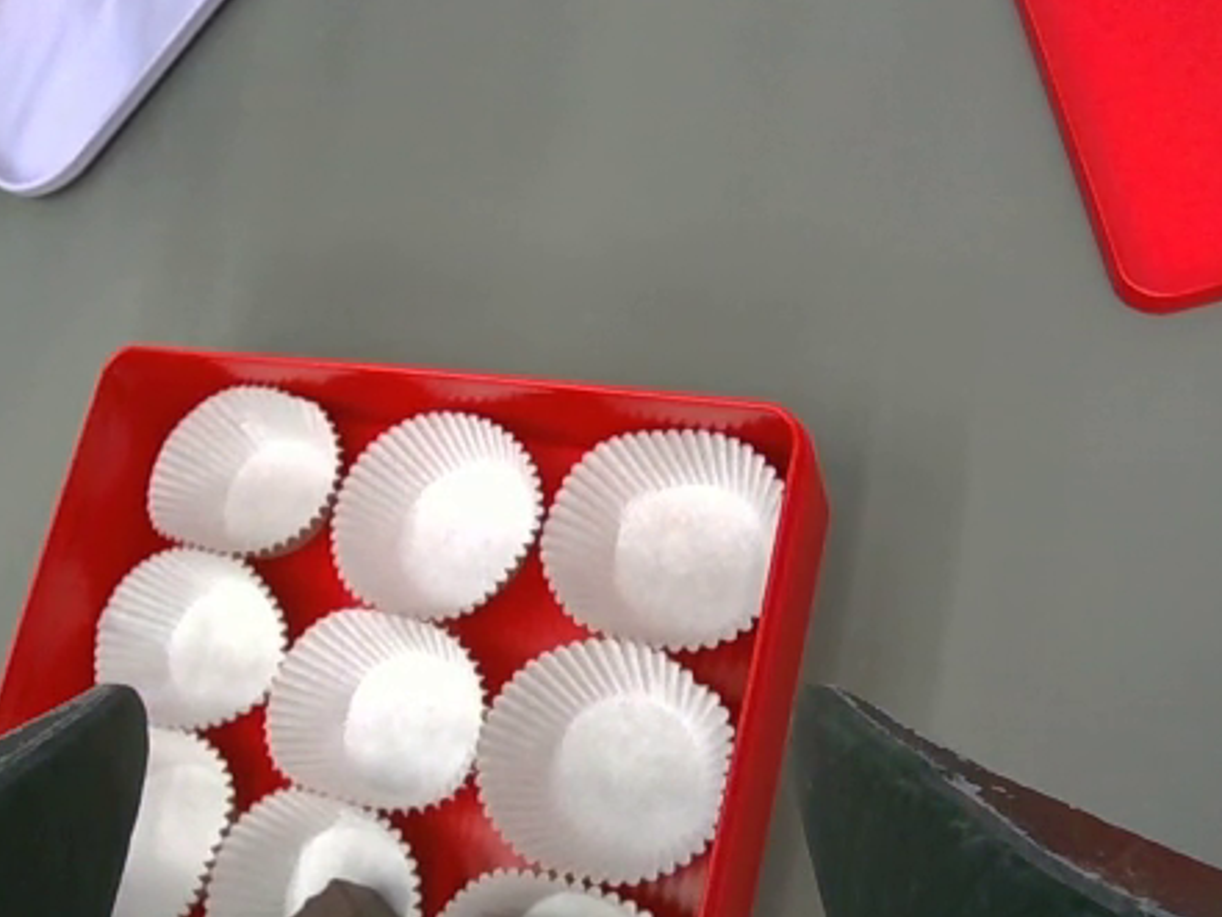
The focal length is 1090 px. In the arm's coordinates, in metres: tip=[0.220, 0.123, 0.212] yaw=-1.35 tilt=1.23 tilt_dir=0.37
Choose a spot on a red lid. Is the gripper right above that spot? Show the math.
Red lid: at (1215, 81)
Going straight down, the gripper lands at: (706, 822)
Error right in the image ≈ 0.167 m
Error up in the image ≈ 0.216 m
Image right, in the arm's axes = (cos(yaw), sin(yaw)) = (cos(-1.35), sin(-1.35)) = (0.219, -0.976)
Image up, in the arm's axes = (-sin(yaw), cos(yaw)) = (0.976, 0.219)
Move = error right * image right + error up * image up = 0.167 * (0.219, -0.976) + 0.216 * (0.976, 0.219) = (0.247, -0.116) m
Target = tip + move = (0.220, 0.123) + (0.247, -0.116) = (0.467, 0.007) m
Length of the move = sqrt(0.247^2 + (-0.116)^2) = 0.273 m
Lined up (within 0.02 m)? 0.273 >= 0.02, so no
